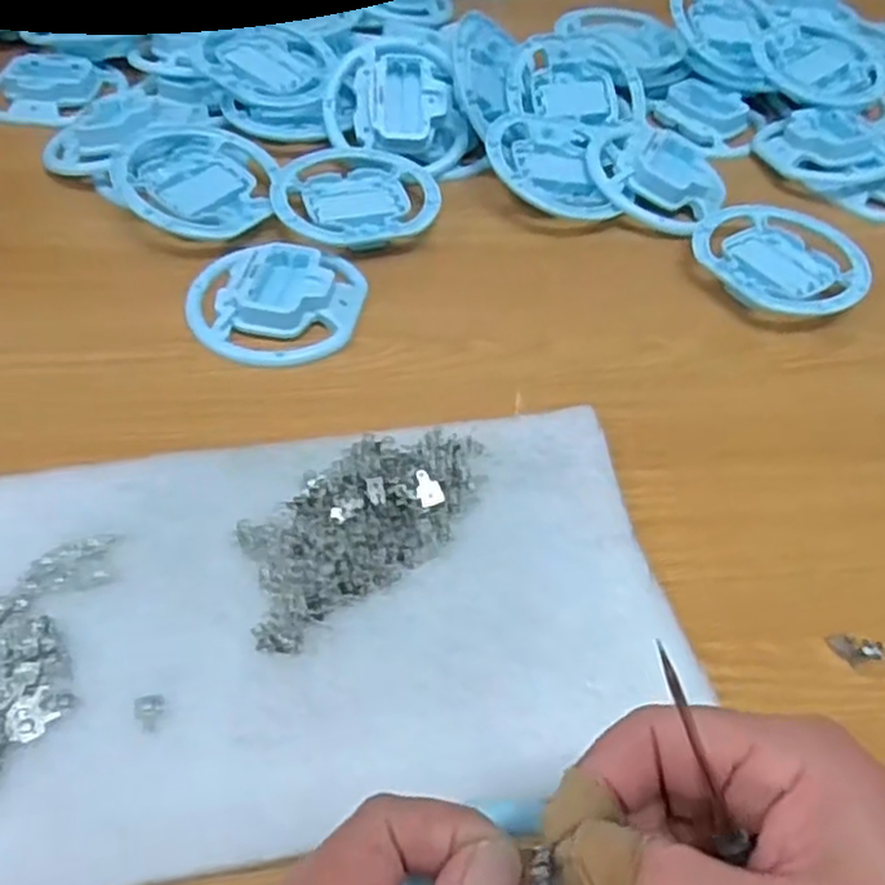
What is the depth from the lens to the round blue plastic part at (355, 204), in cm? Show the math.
Edges: (270, 198), (442, 198)
Actual size across the line of sight ≈ 11.1 cm
Size in the image = 442 − 270 = 172 px
Focal length ≈ 840 px
Depth = focal length × actual size ÷ size in the image = 840 × 11.1 ÷ 172 = 54.2 cm
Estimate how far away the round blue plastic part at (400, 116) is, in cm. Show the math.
Edges: (324, 126), (470, 127)
Actual size across the line of sight ≈ 10.0 cm
Size in the image = √((470 − 324)² + (127 − 126)²) = 146 px
Depth = focal length × actual size ÷ size in the image = 840 × 10.0 ÷ 146 = 57.5 cm
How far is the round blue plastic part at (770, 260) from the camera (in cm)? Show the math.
Edges: (691, 235), (871, 286)
Actual size across the line of sight ≈ 11.5 cm
Size in the image = √((871 − 691)² + (286 − 235)²) = 187 px
Depth = focal length × actual size ÷ size in the image = 840 × 11.5 ÷ 187 = 51.7 cm
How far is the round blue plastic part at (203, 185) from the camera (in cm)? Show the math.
Edges: (108, 170), (277, 170)
Actual size across the line of sight ≈ 10.6 cm
Size in the image = 277 − 108 = 169 px
Depth = focal length × actual size ÷ size in the image = 840 × 10.6 ÷ 169 = 52.7 cm
